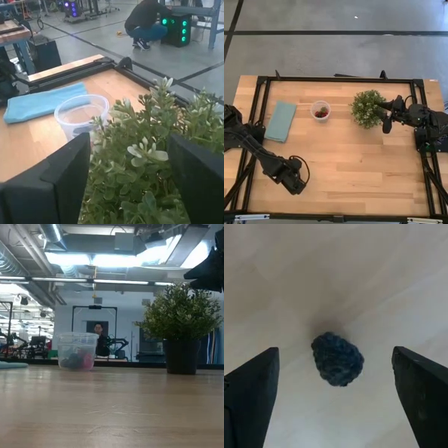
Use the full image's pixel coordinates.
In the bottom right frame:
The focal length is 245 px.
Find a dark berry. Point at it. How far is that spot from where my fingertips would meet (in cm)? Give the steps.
Where the fingertips would meet: pixel (329, 357), depth: about 11.0 cm
Dark berry: pixel (336, 358), depth: about 12.3 cm
Forward = object depth - fingertip depth = 12.3 - 11.0 = 1.3 cm
Right of the fingertips: about 0.5 cm
Down from the fingertips: about 0.3 cm
Straight-line distance = sqrt(forward^2 + right^2 + down^2) = sqrt(1.3^2 + 0.5^2 + 0.3^2) = 1.4 cm
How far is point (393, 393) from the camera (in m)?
0.16
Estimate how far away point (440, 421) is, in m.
0.07
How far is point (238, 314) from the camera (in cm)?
12.1
